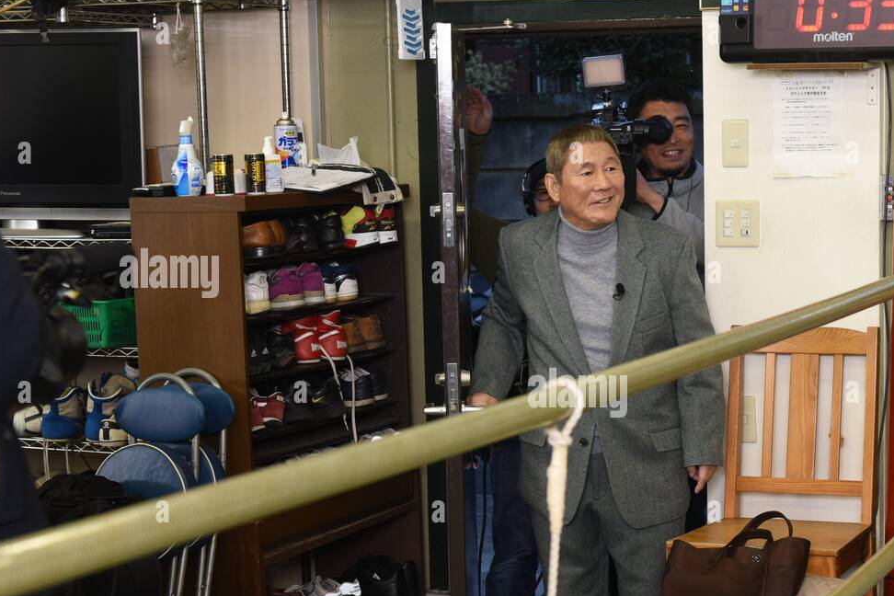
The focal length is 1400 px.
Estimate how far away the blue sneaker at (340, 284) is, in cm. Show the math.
Edges: (337, 261), (337, 302)
Physical size across the line of sight ≈ 14.1 cm
Size in pixels = 302 − 261 = 41 px
Distance from the camera = focal length × physical size ÷ size in pixels = 1400 × 14.1 ÷ 41 = 481.5 cm
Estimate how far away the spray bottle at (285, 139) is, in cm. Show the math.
Edges: (285, 111), (288, 167)
Physical size across the line of sight ≈ 18.7 cm
Size in pixels = √((288 − 285)² + (167 − 111)²) = 56 px
Distance from the camera = focal length × physical size ÷ size in pixels = 1400 × 18.7 ÷ 56 = 467.5 cm
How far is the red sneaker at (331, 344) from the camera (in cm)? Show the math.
Edges: (336, 325), (336, 359)
Physical size across the line of sight ≈ 12.0 cm
Size in pixels = 359 − 325 = 34 px
Distance from the camera = focal length × physical size ÷ size in pixels = 1400 × 12.0 ÷ 34 = 494.1 cm
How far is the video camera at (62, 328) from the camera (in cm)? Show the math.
Edges: (50, 250), (50, 400)
Physical size across the line of sight ≈ 21.6 cm
Size in pixels = 400 − 250 = 150 px
Distance from the camera = focal length × physical size ÷ size in pixels = 1400 × 21.6 ÷ 150 = 201.6 cm
